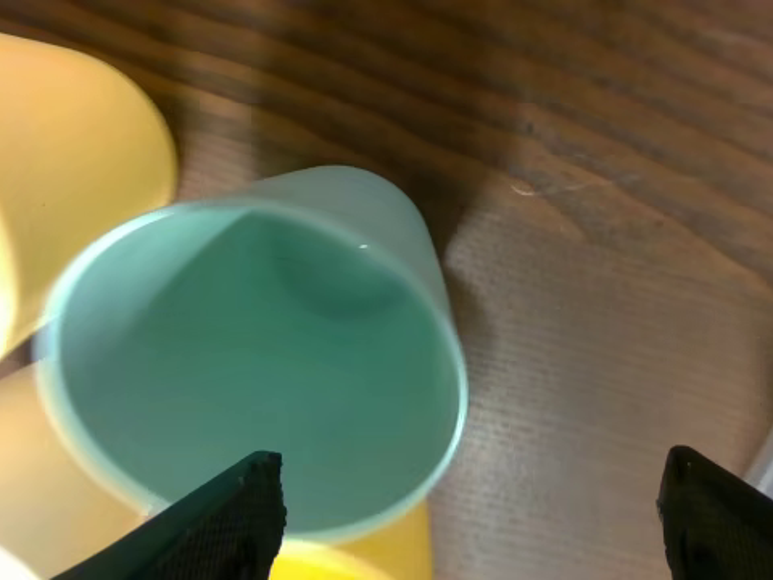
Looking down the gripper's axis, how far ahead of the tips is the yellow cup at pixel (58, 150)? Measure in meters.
~0.034 m
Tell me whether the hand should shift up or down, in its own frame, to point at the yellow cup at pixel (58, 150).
up
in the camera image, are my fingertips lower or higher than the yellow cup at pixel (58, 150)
lower
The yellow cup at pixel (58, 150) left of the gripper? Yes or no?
yes
